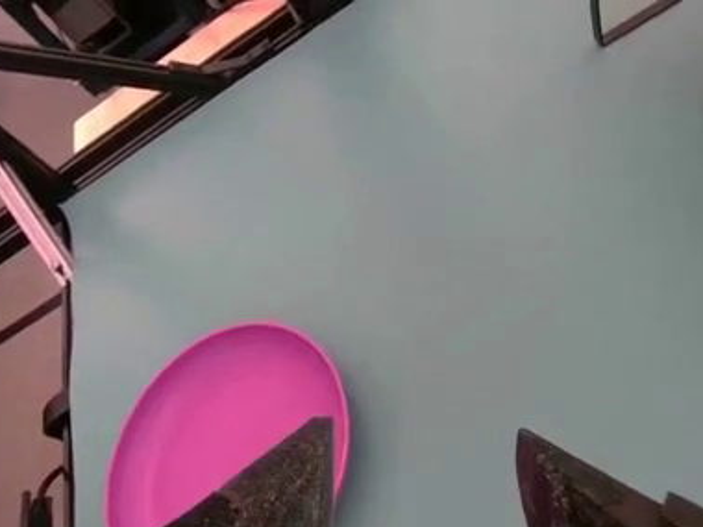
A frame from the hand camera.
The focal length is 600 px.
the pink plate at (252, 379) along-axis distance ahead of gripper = 0.308 m.
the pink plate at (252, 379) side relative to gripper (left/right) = Left.
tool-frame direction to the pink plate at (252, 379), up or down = Down.
